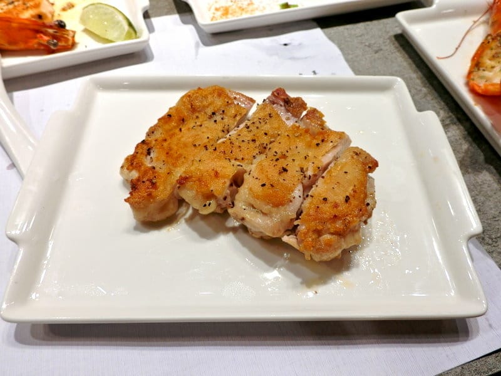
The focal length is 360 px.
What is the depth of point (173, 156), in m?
0.241
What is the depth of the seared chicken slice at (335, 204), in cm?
22.7
